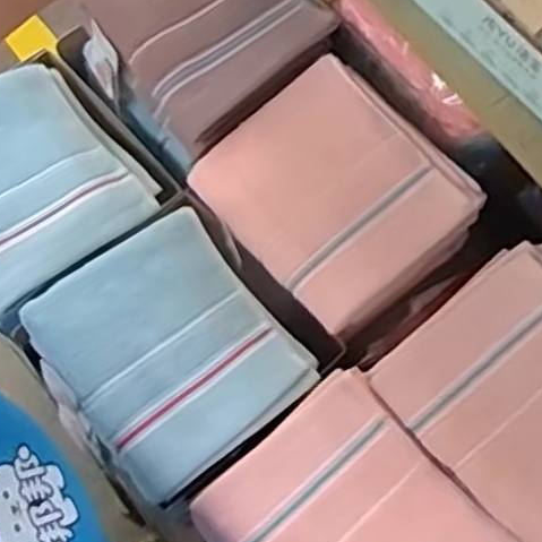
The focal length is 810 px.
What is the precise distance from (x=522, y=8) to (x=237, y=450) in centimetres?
37.7

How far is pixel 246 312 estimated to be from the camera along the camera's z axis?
663mm

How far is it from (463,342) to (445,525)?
0.444ft

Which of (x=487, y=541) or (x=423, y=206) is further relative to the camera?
(x=423, y=206)

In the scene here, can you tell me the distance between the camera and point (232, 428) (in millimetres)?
608

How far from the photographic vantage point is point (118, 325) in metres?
0.619

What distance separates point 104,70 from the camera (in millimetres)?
743

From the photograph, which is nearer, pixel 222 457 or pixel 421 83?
pixel 222 457

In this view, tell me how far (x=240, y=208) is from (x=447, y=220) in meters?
0.168

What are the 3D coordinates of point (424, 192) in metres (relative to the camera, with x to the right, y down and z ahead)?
(0.122, -0.062, 0.656)

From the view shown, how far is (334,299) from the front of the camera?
2.104 ft

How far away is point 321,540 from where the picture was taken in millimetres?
570

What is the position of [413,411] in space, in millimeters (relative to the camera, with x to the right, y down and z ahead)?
(107, 106, 615)

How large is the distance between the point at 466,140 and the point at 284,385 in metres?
0.270

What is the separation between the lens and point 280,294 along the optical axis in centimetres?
69.3

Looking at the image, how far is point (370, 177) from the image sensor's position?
2.206ft

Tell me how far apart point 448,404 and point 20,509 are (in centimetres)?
35.2

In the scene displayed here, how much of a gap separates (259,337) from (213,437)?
95 millimetres

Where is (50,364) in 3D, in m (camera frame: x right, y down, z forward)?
(-0.167, 0.071, 0.603)

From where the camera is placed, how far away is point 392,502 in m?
0.594
